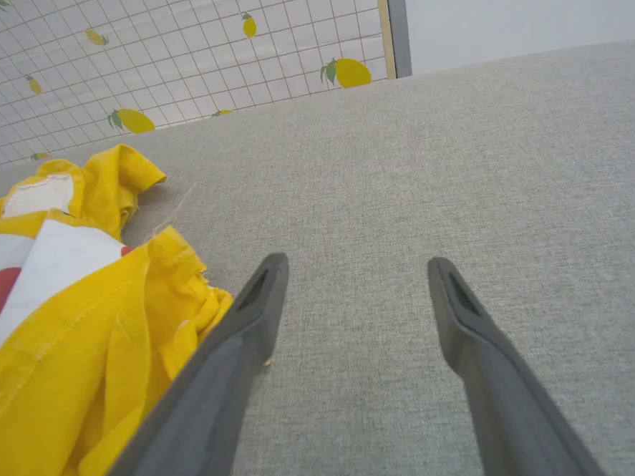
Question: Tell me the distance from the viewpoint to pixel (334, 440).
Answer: The image puts pixel (334, 440) at a depth of 0.130 m.

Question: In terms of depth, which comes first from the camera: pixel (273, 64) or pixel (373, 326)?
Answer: Looking at pixel (273, 64) and pixel (373, 326), what sits nearer the lens is pixel (373, 326).

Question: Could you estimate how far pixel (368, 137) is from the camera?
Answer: The distance between the lens and pixel (368, 137) is 0.272 m.

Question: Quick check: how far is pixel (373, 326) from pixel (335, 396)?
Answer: Straight-line distance, pixel (373, 326) to pixel (335, 396): 0.033 m.

